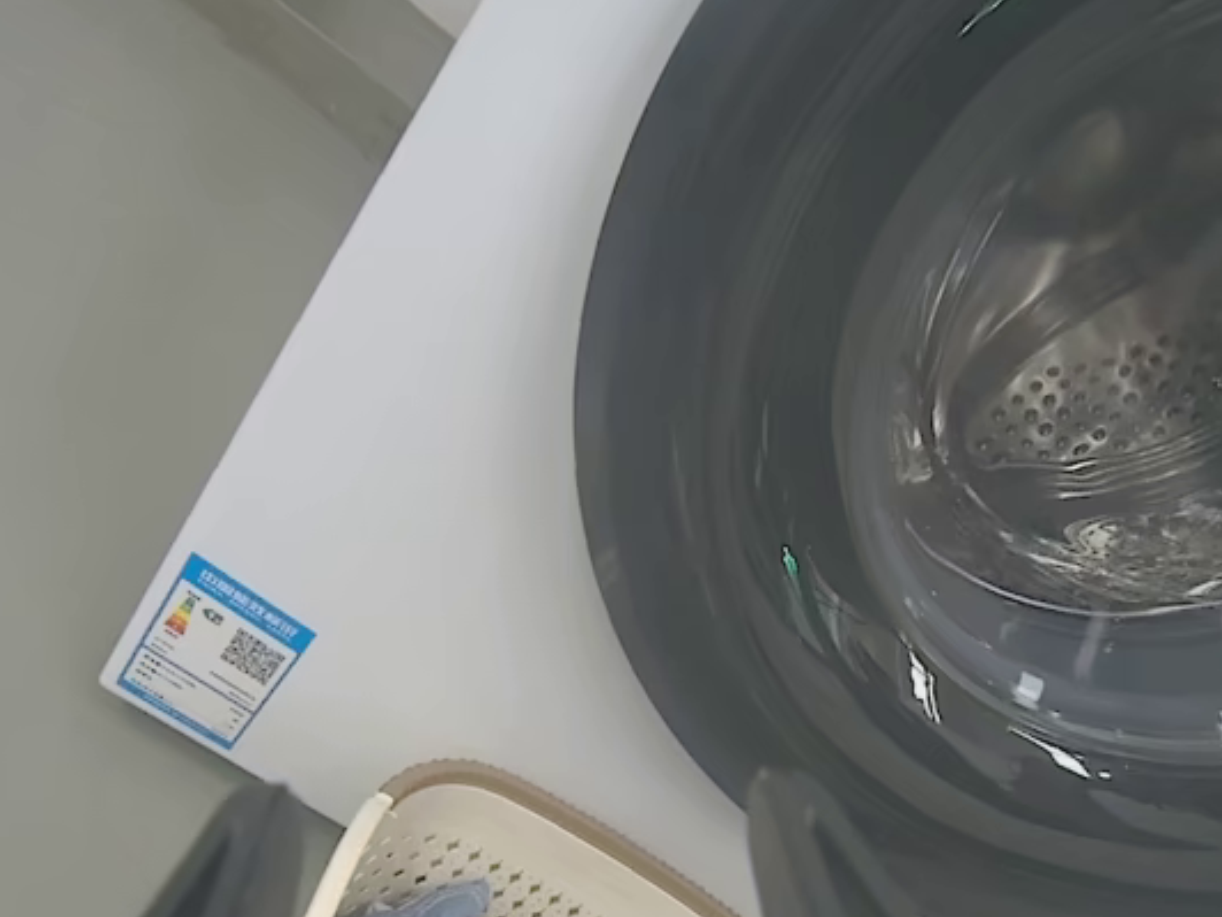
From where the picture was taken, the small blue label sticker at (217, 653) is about 53.4 cm away.
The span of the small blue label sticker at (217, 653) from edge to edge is 6.4 cm.
